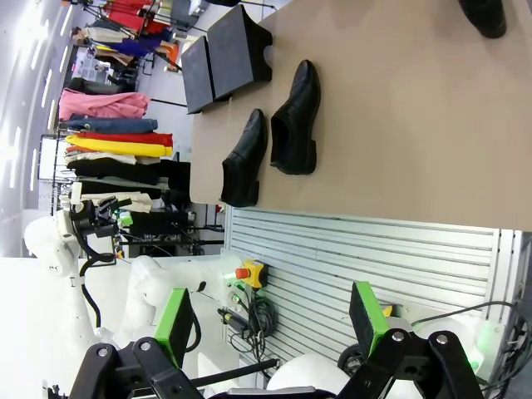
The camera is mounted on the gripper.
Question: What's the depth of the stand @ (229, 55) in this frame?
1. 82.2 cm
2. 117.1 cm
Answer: 1

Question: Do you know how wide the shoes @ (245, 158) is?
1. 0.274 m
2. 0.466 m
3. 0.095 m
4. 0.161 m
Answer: 3

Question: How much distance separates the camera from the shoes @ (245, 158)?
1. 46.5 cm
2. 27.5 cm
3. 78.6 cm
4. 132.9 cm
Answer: 3

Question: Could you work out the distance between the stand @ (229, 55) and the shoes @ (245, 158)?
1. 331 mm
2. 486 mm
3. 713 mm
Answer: 1

